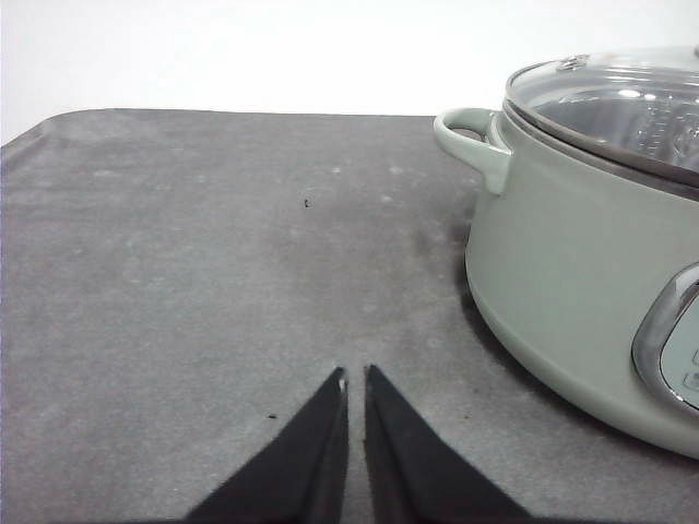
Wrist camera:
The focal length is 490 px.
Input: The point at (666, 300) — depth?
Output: Depth: 0.192 metres.
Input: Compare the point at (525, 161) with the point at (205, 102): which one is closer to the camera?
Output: That's the point at (525, 161).
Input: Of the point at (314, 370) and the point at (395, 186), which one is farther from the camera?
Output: The point at (395, 186) sits farther back.
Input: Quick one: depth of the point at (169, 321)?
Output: About 0.321 metres.
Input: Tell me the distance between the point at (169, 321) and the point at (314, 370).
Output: 0.104 metres
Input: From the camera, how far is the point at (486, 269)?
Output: Its depth is about 0.283 metres.
